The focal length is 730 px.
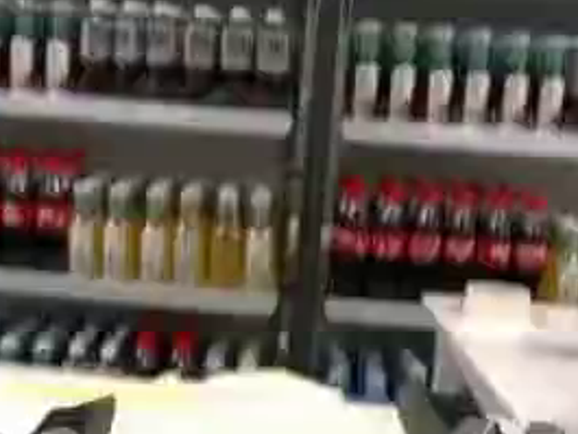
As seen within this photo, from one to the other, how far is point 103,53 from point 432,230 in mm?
750

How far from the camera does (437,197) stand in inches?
58.54

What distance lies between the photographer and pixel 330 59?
4.307 ft

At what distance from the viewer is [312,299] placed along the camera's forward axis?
53.08 inches

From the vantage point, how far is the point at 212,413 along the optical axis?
0.626 metres

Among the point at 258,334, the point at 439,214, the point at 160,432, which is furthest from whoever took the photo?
the point at 258,334

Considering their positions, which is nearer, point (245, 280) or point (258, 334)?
point (245, 280)

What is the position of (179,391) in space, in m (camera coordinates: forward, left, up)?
(0.670, 0.104, -0.165)

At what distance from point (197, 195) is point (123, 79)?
0.922 ft

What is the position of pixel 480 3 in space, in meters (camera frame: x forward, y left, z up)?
(1.653, -0.420, 0.469)

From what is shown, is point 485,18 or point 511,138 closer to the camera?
point 511,138

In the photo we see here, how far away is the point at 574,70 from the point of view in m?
1.473

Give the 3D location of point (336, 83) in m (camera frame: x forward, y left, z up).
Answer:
(1.319, -0.083, 0.236)

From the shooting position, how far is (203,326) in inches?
63.56

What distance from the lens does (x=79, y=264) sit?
4.736 ft

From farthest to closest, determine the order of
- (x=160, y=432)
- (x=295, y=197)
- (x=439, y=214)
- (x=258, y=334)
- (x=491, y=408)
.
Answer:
1. (x=258, y=334)
2. (x=439, y=214)
3. (x=295, y=197)
4. (x=491, y=408)
5. (x=160, y=432)

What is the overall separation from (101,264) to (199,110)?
370 millimetres

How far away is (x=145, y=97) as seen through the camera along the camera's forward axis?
148.8 cm

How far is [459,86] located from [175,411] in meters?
1.055

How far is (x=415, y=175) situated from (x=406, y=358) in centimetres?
43.2

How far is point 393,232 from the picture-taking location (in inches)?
57.58

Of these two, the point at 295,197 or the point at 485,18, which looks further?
the point at 485,18

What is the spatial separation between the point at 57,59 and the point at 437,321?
902mm
